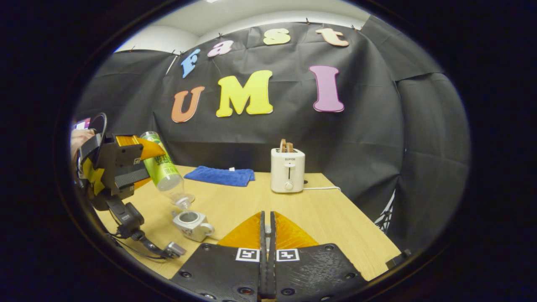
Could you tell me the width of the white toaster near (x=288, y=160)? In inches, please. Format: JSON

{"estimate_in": 4.9}

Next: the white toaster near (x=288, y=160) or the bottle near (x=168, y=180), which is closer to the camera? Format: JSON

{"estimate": "bottle"}

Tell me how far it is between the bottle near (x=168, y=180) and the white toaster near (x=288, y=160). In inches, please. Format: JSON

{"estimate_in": 14.8}

